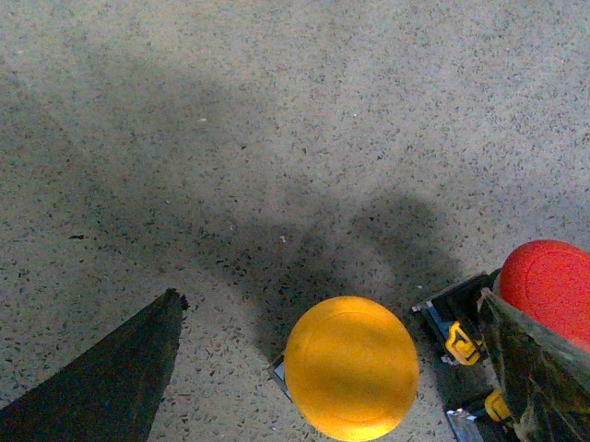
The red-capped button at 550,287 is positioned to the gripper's right.
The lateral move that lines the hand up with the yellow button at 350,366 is 0.6 cm to the right.
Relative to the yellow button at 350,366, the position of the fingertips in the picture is higher.
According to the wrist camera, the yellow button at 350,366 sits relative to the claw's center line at 1.2 cm down.
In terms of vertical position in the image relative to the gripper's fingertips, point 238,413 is further down.
